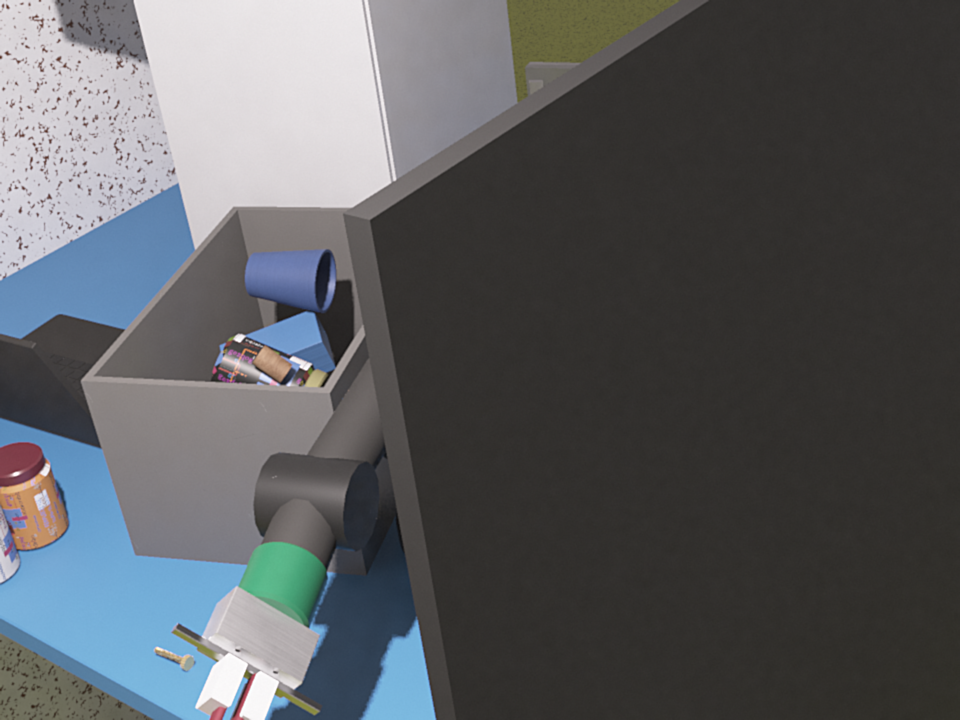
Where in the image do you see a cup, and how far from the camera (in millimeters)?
[293, 278], 1559 millimeters

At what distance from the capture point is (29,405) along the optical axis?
5.532 ft

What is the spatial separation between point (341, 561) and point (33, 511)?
1.124 ft

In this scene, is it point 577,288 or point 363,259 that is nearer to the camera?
point 363,259

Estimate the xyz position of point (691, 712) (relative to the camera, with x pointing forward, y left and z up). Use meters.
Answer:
(1.334, -0.197, -0.328)

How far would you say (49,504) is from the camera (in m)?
1.524

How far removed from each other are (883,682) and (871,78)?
0.849 m

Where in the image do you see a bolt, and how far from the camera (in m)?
(184, 660), 1.345 m

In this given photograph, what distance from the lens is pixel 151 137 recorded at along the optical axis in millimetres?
2272

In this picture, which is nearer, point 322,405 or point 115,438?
point 322,405

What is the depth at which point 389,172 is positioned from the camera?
163.8cm

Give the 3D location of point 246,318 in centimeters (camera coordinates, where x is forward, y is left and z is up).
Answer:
(172.8, 28.1, 5.0)

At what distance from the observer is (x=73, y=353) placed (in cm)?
187.1

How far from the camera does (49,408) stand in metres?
1.661

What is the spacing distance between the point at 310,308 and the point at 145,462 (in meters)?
0.260

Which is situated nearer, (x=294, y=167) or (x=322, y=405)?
(x=322, y=405)

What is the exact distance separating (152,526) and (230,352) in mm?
197

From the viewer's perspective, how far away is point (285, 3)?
1.567 metres

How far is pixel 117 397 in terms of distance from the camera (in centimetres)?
139.6
